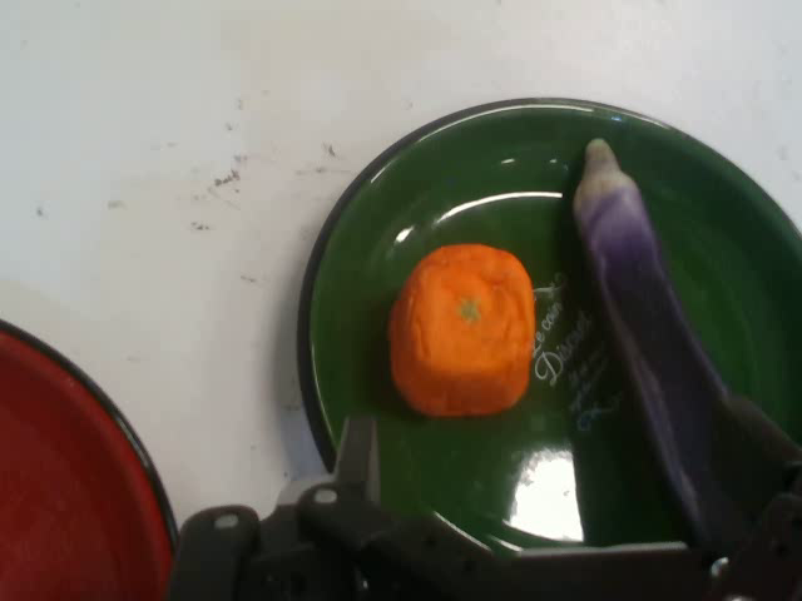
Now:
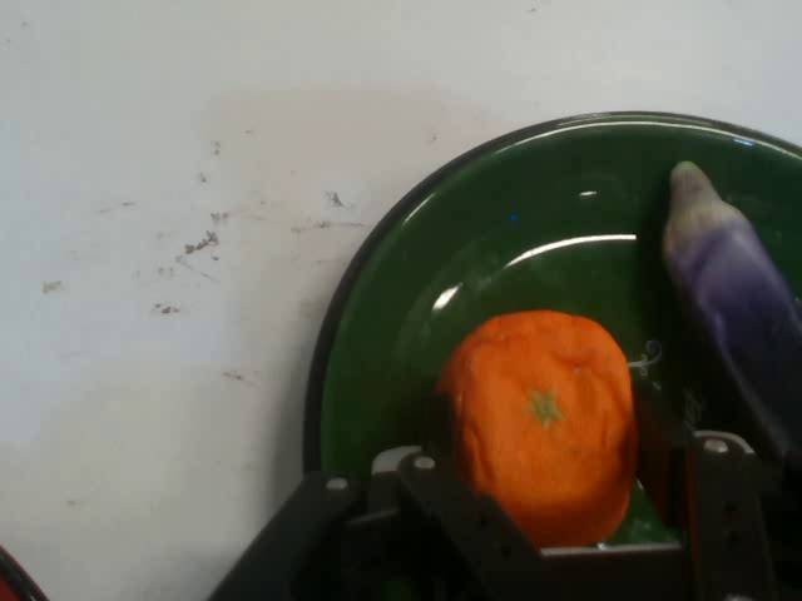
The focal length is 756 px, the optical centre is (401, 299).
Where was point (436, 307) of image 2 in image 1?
[399, 238]
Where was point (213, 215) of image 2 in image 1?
[236, 157]
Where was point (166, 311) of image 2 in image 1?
[199, 228]
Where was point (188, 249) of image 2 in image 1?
[217, 182]
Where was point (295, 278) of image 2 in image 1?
[296, 210]
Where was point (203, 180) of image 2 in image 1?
[229, 129]
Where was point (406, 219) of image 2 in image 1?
[381, 171]
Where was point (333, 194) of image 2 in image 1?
[329, 146]
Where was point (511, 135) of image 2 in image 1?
[466, 111]
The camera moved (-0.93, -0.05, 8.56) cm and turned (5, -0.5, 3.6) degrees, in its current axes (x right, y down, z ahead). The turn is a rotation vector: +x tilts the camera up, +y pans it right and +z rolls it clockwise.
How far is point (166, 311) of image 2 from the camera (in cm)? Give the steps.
Same point in image 1: (199, 228)
Lens distortion: small
With the camera's turn undone = (199, 228) rotated by (-5, 0.5, -3.6) degrees = (205, 307)
Disparity in x = 205 - 166 = 39 px
Pixels from centre = 205 - 401 = -196 px
Depth = (focal length * move right - pixels from centre * move ahead) / disparity = (756 * (-0.93) - (-196) * 8.56) / 39 = (-703.08 - (-1677.76)) / 39 = 974.68 / 39 = 25.0 cm
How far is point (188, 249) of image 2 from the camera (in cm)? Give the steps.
Same point in image 1: (217, 182)
Lens distortion: small
With the camera's turn undone = (217, 182) rotated by (-5, 0.5, -3.6) degrees = (221, 260)
Disparity in x = 221 - 188 = 33 px
Pixels from centre = 221 - 401 = -180 px
Depth = (focal length * move right - pixels from centre * move ahead) / disparity = (756 * (-0.93) - (-180) * 8.56) / 33 = (-703.08 - (-1540.8)) / 33 = 837.72 / 33 = 25.4 cm
